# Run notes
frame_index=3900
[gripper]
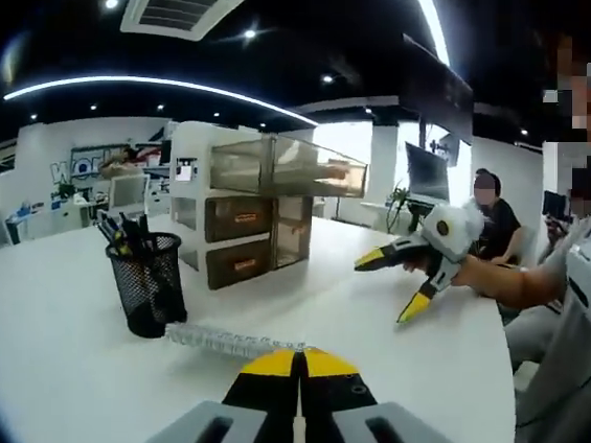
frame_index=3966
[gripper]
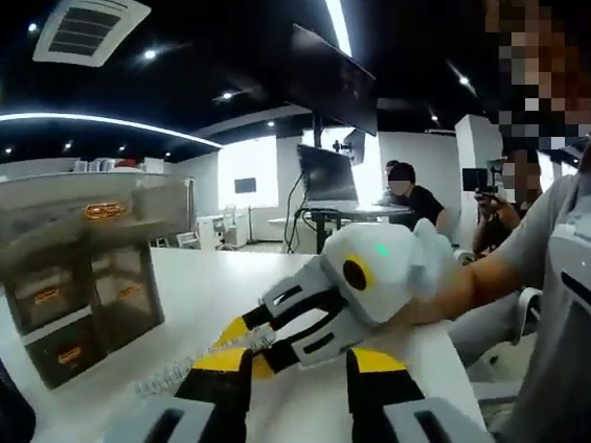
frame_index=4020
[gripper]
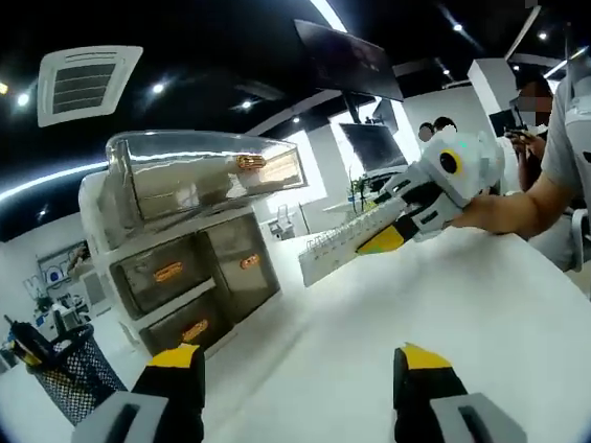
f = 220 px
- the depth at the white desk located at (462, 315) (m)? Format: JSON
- {"answer_m": 0.14}
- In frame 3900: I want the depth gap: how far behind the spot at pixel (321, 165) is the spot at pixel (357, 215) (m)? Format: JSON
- {"answer_m": 4.42}
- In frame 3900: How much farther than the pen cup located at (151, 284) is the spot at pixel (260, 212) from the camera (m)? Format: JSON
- {"answer_m": 0.15}
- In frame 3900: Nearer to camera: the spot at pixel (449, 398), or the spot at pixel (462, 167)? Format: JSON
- {"answer": "spot at pixel (449, 398)"}
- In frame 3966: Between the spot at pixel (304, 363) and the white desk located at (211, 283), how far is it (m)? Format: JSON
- {"answer_m": 0.38}
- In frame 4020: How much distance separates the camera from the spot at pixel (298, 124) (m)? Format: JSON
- {"answer_m": 4.59}
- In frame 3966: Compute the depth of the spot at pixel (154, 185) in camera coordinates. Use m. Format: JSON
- {"answer_m": 0.16}
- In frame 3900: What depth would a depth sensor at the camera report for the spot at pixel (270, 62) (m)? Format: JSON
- {"answer_m": 2.77}
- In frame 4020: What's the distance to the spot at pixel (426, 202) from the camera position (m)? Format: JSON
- {"answer_m": 0.23}
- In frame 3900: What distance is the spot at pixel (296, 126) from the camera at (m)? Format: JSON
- {"answer_m": 5.48}
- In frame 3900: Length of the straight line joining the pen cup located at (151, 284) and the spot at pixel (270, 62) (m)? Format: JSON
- {"answer_m": 3.65}
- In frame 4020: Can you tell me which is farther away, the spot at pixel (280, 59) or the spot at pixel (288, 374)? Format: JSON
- {"answer": "spot at pixel (280, 59)"}
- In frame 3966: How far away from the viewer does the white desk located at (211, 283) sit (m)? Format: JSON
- {"answer_m": 0.46}
